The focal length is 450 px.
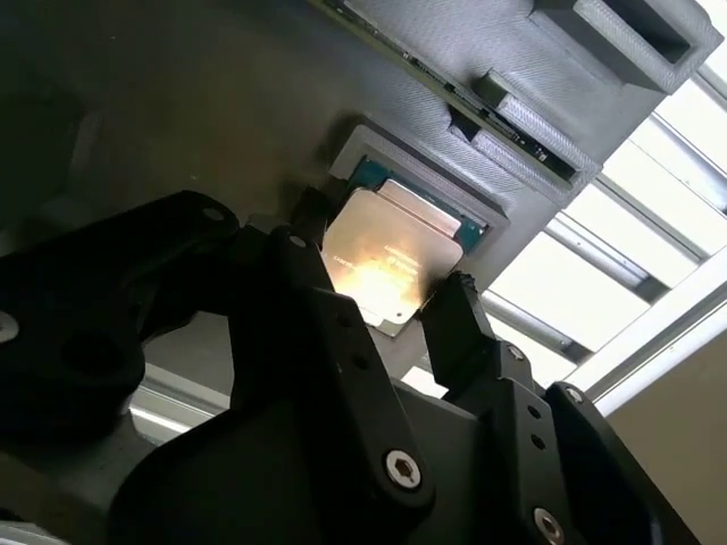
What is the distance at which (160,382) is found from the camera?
0.197 m

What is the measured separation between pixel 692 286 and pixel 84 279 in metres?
0.205

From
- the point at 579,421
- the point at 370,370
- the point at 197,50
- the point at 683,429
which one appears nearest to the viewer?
the point at 370,370

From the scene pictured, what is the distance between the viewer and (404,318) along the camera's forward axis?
0.159 metres

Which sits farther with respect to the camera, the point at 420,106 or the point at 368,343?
the point at 420,106

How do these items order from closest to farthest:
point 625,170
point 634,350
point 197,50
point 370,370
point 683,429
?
point 370,370 → point 197,50 → point 625,170 → point 634,350 → point 683,429

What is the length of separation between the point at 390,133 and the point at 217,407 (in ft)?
0.479

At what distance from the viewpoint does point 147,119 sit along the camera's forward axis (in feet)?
0.438

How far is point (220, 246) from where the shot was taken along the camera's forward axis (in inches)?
4.16

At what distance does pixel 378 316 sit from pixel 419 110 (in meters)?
0.069

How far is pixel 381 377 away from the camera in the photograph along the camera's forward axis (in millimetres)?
79

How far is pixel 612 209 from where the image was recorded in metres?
0.159

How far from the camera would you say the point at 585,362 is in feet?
0.648

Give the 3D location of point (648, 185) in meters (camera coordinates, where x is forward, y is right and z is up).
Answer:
(0.154, 0.099, 0.030)

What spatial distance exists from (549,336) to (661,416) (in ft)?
0.387

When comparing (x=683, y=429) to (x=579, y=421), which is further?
(x=683, y=429)

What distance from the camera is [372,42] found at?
121 millimetres

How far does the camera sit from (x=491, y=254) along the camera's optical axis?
157 mm

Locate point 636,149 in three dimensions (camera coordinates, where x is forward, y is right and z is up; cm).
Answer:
(14.8, 9.1, 4.1)

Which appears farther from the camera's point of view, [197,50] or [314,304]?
[197,50]

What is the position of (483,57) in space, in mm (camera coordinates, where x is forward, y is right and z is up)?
(125, 34, 60)

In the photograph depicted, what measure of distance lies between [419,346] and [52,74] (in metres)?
0.149

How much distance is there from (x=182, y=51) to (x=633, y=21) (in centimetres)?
11.5
